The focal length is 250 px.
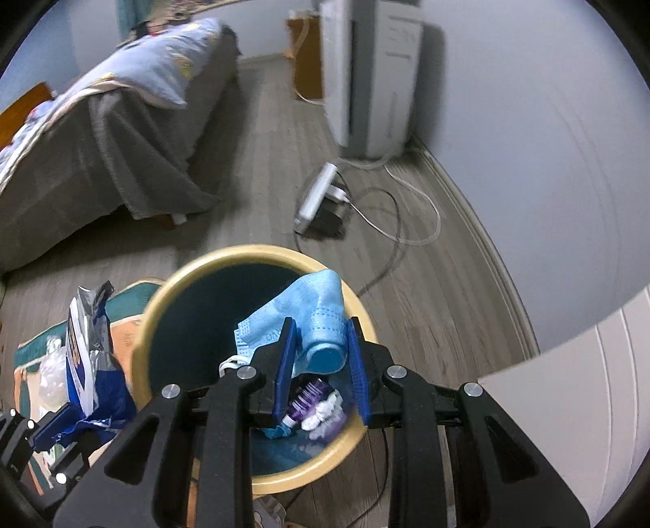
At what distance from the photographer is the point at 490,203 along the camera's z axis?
1.620 feet

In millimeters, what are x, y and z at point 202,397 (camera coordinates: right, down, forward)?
(-41, 45, 69)

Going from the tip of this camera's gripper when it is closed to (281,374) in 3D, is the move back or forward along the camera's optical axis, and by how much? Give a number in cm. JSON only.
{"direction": "back", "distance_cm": 5.0}

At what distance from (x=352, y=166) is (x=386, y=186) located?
14.6cm

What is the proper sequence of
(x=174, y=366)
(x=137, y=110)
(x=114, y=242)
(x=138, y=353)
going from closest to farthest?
1. (x=138, y=353)
2. (x=174, y=366)
3. (x=137, y=110)
4. (x=114, y=242)

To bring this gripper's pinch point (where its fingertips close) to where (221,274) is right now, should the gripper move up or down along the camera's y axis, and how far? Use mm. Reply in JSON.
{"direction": "up", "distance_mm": 26}

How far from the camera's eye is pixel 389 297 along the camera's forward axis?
529mm

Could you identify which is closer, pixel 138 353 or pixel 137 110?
pixel 138 353

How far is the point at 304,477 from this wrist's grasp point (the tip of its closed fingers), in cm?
14.0

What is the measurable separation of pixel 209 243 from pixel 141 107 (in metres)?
0.42

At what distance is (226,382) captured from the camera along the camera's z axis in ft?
0.23

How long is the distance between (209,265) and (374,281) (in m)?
0.38

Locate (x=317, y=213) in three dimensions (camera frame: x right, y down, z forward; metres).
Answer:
(-0.011, -0.125, 0.591)

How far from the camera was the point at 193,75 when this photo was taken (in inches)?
23.45

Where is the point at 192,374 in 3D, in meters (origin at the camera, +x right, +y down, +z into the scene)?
(-0.182, 0.154, 0.296)

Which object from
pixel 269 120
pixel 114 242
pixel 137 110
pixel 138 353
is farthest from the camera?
pixel 269 120

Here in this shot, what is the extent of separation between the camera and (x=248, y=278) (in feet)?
0.96

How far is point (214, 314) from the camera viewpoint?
312 millimetres

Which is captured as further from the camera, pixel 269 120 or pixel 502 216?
pixel 269 120

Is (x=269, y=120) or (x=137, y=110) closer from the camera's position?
(x=137, y=110)

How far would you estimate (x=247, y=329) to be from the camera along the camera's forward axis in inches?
5.79

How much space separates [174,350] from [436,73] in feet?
2.95

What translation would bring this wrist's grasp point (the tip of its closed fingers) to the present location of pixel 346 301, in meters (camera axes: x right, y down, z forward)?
(0.023, -0.003, 0.108)

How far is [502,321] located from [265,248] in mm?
557

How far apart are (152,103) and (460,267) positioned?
2.864 feet

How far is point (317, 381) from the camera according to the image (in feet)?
1.30

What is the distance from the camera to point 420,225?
0.64 meters
